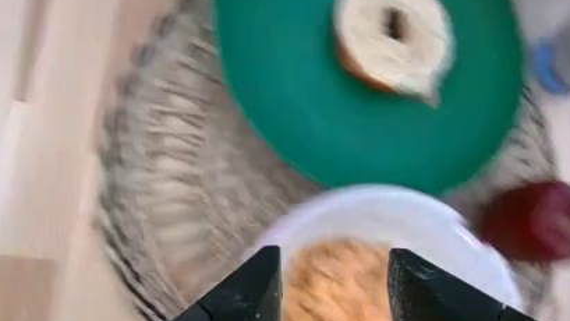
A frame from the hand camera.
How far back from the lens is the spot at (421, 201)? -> 0.257 metres
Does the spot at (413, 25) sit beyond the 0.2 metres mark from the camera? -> yes
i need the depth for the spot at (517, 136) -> 0.396 metres
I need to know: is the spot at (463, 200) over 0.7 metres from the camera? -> no
